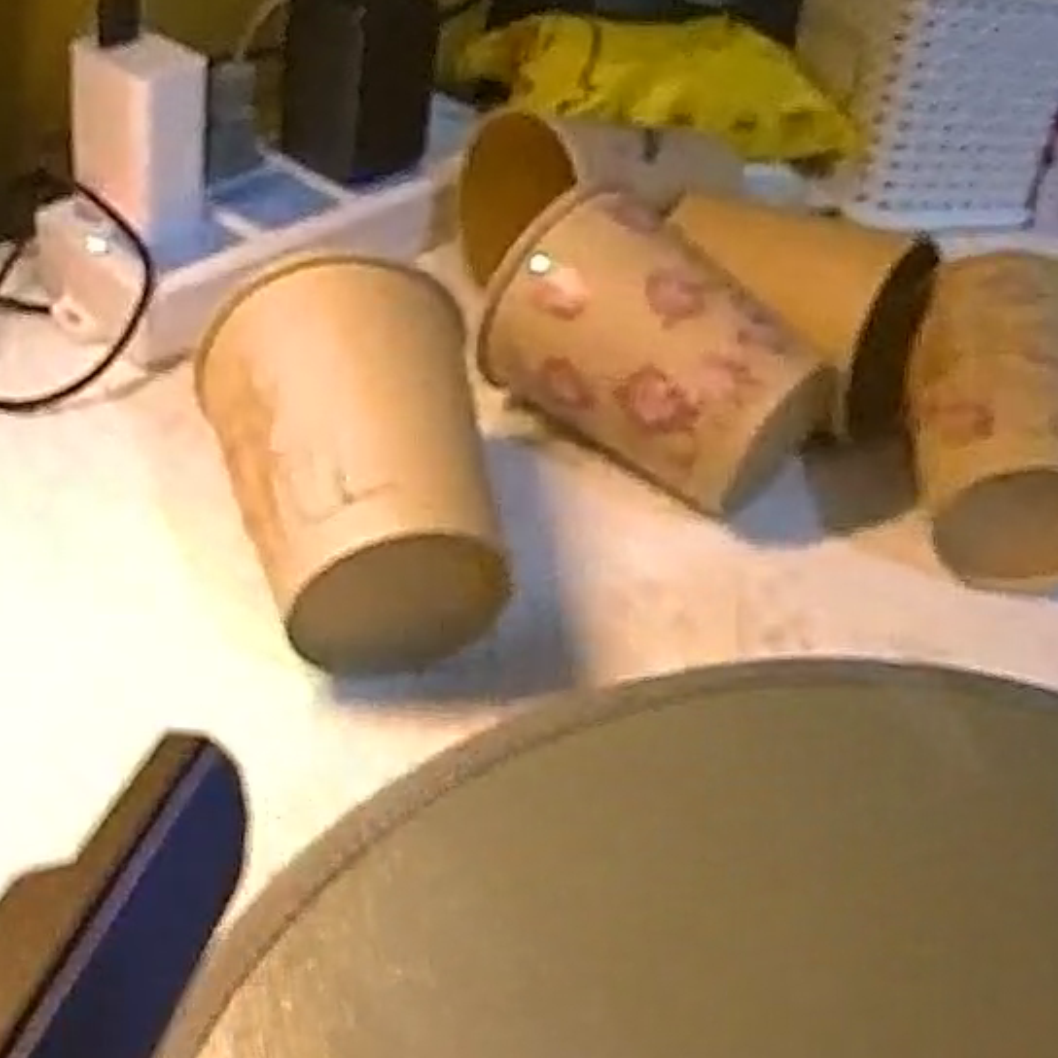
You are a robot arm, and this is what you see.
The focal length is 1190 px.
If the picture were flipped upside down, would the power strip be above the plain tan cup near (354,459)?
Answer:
no
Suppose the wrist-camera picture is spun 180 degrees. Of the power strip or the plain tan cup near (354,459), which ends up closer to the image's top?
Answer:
the plain tan cup
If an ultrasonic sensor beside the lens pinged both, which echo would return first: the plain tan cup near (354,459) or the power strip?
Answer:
the plain tan cup
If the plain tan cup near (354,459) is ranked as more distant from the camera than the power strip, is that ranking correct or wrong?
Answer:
wrong
